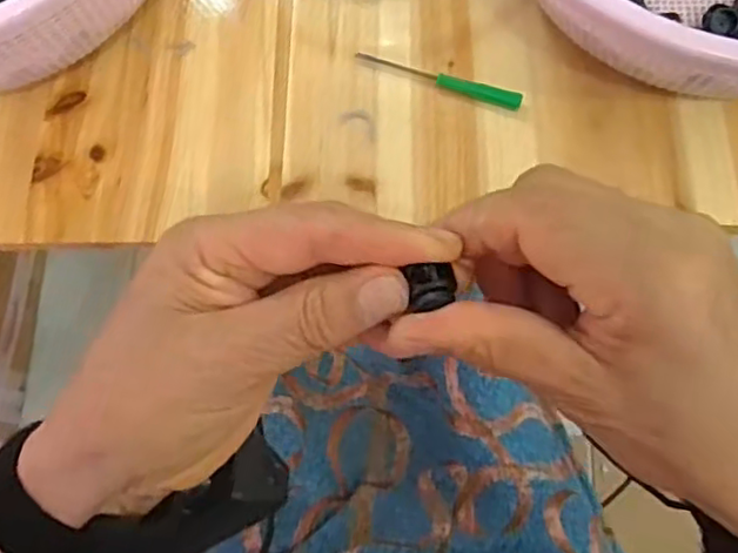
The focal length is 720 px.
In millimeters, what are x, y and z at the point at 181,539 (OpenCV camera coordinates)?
(-69, 96, 293)

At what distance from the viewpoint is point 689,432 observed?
0.193 meters

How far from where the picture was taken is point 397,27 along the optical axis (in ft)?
1.359

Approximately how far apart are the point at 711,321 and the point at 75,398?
184 millimetres

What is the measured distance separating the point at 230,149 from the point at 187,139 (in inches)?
1.05

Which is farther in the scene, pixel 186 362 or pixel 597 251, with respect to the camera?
pixel 186 362

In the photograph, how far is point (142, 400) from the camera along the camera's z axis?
0.731ft

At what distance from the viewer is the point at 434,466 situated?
61.5cm

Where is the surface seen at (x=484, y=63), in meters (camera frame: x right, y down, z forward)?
(0.068, -0.125, 0.404)

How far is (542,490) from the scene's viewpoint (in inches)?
22.31

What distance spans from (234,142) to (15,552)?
22.8 centimetres

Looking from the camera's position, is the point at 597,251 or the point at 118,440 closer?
the point at 597,251

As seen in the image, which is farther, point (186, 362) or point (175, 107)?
point (175, 107)

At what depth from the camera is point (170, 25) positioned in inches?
16.90

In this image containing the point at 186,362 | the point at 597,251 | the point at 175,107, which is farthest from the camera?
the point at 175,107

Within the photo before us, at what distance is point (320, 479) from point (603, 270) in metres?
0.446

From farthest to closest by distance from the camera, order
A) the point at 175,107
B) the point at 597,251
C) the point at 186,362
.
the point at 175,107 → the point at 186,362 → the point at 597,251

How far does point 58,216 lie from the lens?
0.406 m

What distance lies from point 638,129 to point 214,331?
0.272 meters

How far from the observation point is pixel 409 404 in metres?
0.666

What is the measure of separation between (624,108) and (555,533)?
0.317 metres

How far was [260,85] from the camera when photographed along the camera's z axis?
0.415 metres

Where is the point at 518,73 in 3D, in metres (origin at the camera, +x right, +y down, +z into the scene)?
(0.087, -0.118, 0.400)
